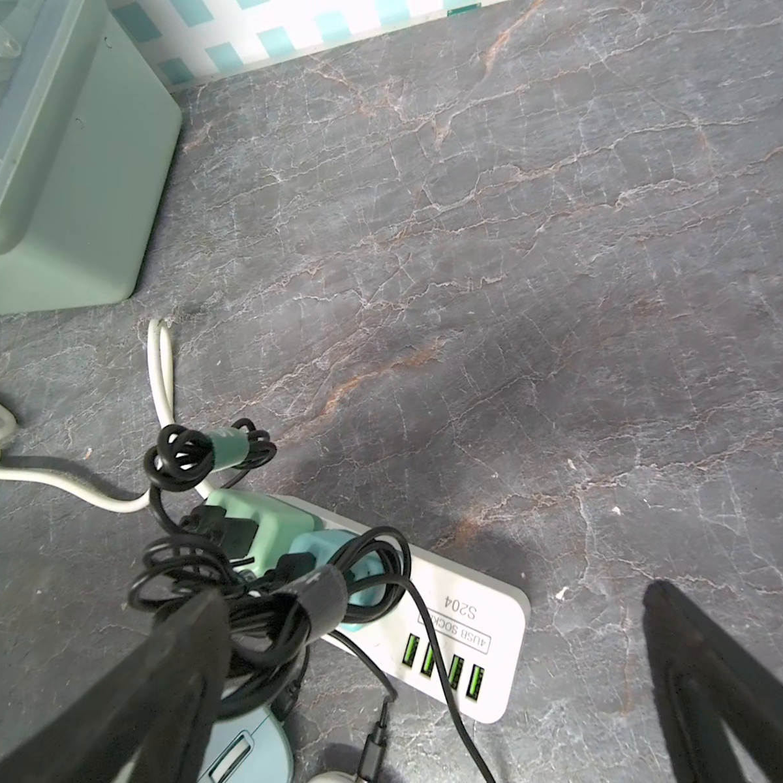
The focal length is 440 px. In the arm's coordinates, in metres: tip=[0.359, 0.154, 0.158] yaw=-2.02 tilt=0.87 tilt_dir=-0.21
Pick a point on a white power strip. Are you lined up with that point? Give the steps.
White power strip: pixel (477, 610)
Where the gripper would land if it went straight down: (501, 596)
Gap right in the image: about -0.010 m
Gap up in the image: about -0.006 m
Image right, in the arm's axes = (cos(yaw), sin(yaw)) = (cos(-2.02), sin(-2.02)) = (-0.434, -0.901)
Image up, in the arm's axes = (-sin(yaw), cos(yaw)) = (0.901, -0.434)
Move = gap right * image right + gap up * image up = -0.010 * (-0.434, -0.901) + (-0.006) * (0.901, -0.434) = (-0.001, 0.012) m
Goal = tip + move = (0.359, 0.154) + (-0.001, 0.012) = (0.358, 0.166) m
Distance to move = sqrt((-0.001)^2 + 0.012^2) = 0.012 m
Lined up (within 0.02 m)? 0.012 < 0.02, so yes
